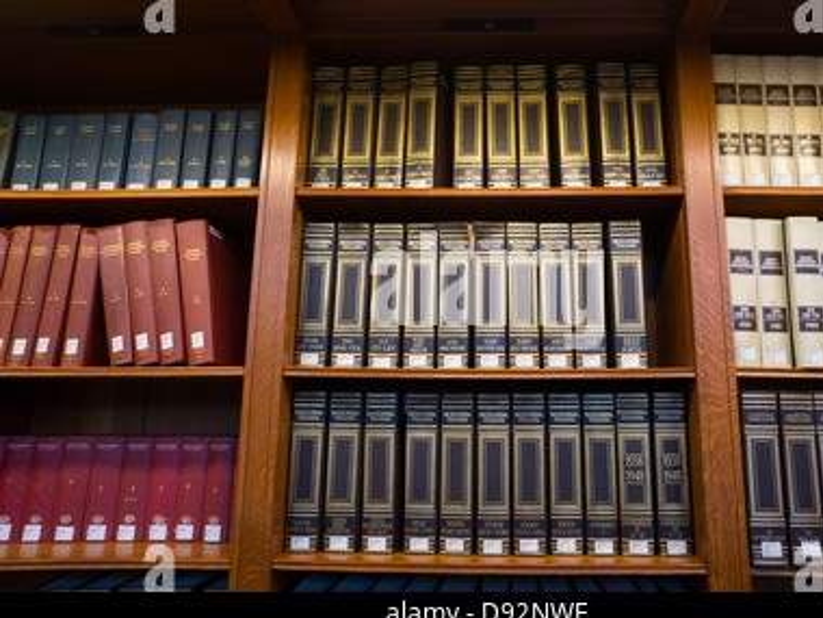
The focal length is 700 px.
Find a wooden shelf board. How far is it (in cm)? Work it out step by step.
Location: (486, 562)
Edges: (278, 562), (702, 567)
Apparent span = sqrt((702 - 278)^2 + (567 - 562)^2) = 424 px
Real span ≈ 69.3 cm
Depth = focal length * real span / apparent span = 700 * 69.3 / 424 = 114.4 cm
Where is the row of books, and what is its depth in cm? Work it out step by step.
Location: (490, 473)
Edges: (291, 473), (685, 473)
Apparent span = 685 - 291 = 394 px
Real span ≈ 67.4 cm
Depth = focal length * real span / apparent span = 700 * 67.4 / 394 = 119.7 cm
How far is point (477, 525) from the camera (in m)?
1.184
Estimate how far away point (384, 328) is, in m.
1.245
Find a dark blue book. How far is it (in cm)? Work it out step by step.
Location: (196, 148)
Edges: (191, 187), (200, 111)
Apparent span = sqrt((200 - 191)^2 + (187 - 111)^2) = 77 px
Real span ≈ 14.8 cm
Depth = focal length * real span / apparent span = 700 * 14.8 / 77 = 134.5 cm
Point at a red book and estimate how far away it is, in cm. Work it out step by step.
Location: (211, 295)
Edges: (200, 222), (221, 365)
Apparent span = sqrt((221 - 200)^2 + (365 - 222)^2) = 145 px
Real span ≈ 26.6 cm
Depth = focal length * real span / apparent span = 700 * 26.6 / 145 = 128.4 cm
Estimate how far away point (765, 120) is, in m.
1.294
